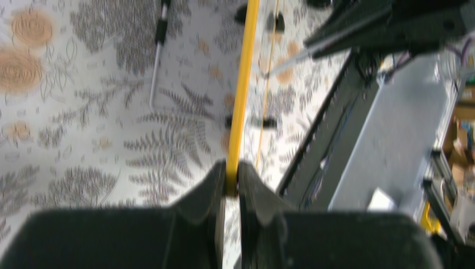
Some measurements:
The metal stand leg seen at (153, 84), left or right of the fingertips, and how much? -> left by 0.094 m
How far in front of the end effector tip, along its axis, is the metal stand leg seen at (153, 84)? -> approx. 0.138 m
